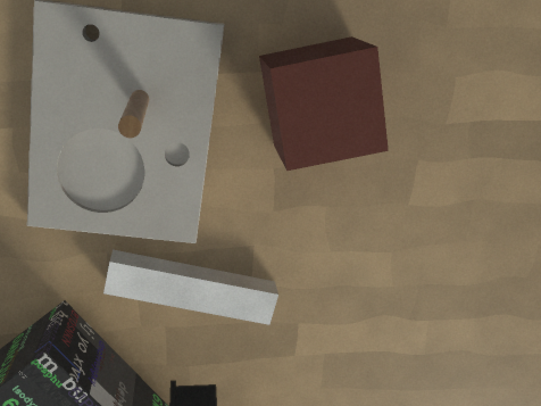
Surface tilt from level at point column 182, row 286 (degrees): 0°
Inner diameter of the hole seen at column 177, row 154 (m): 0.011 metres
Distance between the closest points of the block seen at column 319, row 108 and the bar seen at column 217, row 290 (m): 0.066 metres
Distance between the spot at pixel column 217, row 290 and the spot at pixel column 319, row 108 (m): 0.102 metres
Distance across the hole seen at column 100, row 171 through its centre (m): 0.039 metres
